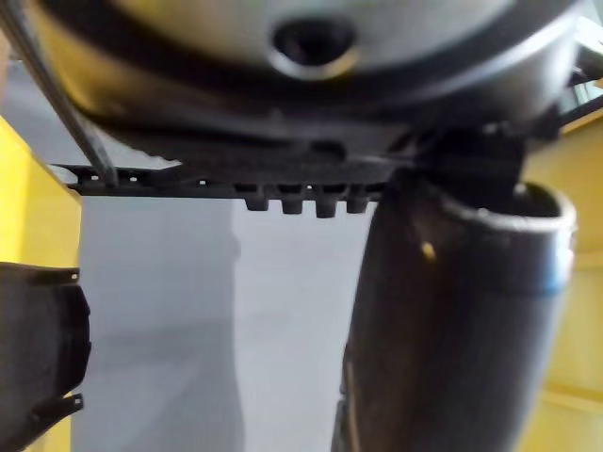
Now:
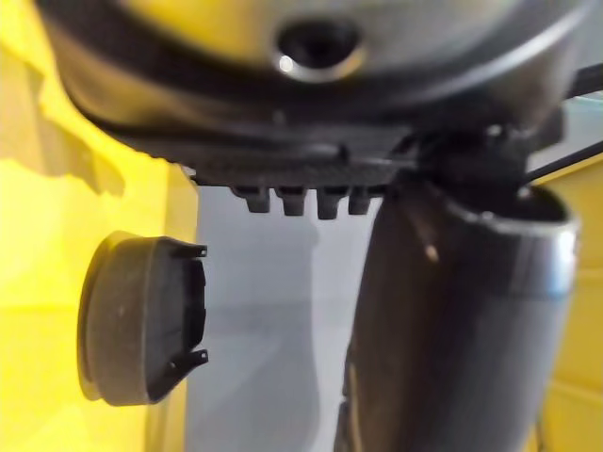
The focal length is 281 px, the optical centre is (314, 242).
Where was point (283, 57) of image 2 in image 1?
moved
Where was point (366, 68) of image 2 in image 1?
moved
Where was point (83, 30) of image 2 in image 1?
on the gripper
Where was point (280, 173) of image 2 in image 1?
on the gripper
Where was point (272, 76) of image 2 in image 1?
moved
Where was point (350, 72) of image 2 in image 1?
moved
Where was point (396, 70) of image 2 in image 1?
moved
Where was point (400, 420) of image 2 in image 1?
on the gripper
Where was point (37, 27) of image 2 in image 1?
out of view
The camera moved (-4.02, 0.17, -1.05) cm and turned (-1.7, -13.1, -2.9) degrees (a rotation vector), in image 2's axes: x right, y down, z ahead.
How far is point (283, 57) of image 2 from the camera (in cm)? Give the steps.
Same point in image 1: it moved, so can't triangulate
Estimated depth ≈ 4.2 cm
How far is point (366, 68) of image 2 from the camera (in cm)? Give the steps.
Same point in image 1: it moved, so can't triangulate
Estimated depth ≈ 4.2 cm
